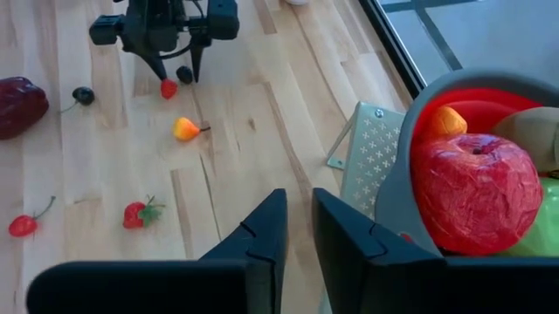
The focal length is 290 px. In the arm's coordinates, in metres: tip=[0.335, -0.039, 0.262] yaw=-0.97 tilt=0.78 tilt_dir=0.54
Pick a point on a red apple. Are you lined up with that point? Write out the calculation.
Red apple: pixel (476, 192)
Spot straight below the gripper: (274, 258)
Error right in the image ≈ 0.104 m
Error up in the image ≈ 0.019 m
Image right, in the arm's axes = (cos(yaw), sin(yaw)) = (cos(-0.97), sin(-0.97)) = (0.565, -0.825)
Image up, in the arm's axes = (-sin(yaw), cos(yaw)) = (0.825, 0.565)
Move = error right × image right + error up × image up = 0.104 × (0.565, -0.825) + 0.019 × (0.825, 0.565) = (0.074, -0.075) m
Target = tip + move = (0.335, -0.039) + (0.074, -0.075) = (0.409, -0.114) m
Length of the move = √(0.074² + (-0.075)²) = 0.105 m
Lined up (within 0.02 m)? 0.105 ≥ 0.02, so no
